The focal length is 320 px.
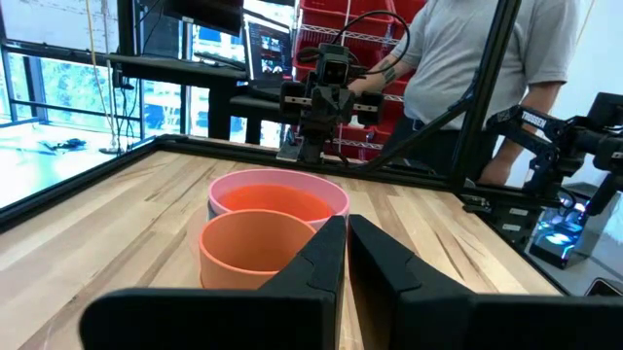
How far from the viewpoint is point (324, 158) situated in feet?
2.77

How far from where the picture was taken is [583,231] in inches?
102.47

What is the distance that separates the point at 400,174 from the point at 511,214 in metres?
0.31

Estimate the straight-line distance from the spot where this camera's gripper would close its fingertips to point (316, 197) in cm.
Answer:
27.5

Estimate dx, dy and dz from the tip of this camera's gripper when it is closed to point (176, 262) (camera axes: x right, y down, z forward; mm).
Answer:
(-174, 81, 264)

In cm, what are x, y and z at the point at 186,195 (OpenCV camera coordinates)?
(-22.2, 3.0, 54.7)

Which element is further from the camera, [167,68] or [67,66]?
[67,66]

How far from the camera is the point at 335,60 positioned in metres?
0.57

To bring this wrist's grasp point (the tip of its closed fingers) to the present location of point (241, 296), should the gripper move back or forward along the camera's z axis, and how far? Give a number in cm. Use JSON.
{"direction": "back", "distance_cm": 7.4}

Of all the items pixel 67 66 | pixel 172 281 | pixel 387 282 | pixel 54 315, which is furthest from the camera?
pixel 67 66

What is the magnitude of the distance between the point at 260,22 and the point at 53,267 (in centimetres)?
108.7

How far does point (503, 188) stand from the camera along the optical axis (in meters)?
0.84

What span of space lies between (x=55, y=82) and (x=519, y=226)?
13.238 feet

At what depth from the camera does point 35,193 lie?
43.4 cm

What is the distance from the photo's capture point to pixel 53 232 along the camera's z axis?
15.29 inches

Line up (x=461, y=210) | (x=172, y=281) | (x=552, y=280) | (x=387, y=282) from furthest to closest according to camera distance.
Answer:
1. (x=461, y=210)
2. (x=552, y=280)
3. (x=172, y=281)
4. (x=387, y=282)

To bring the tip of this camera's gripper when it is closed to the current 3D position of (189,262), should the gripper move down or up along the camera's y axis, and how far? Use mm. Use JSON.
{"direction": "down", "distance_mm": 82}

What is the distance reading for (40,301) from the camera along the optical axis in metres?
0.29

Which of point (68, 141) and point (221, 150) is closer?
point (221, 150)

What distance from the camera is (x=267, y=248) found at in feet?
0.78

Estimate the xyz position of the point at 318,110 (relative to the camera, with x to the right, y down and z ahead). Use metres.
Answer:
(0.008, -0.120, 0.553)

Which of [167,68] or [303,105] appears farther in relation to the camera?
[167,68]

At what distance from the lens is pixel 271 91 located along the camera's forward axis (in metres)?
1.12

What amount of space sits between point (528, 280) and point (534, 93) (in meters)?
0.64

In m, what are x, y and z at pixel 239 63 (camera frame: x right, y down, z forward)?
(-0.298, -0.460, 1.258)

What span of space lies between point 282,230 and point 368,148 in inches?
82.48

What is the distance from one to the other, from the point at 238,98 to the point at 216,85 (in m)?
0.08
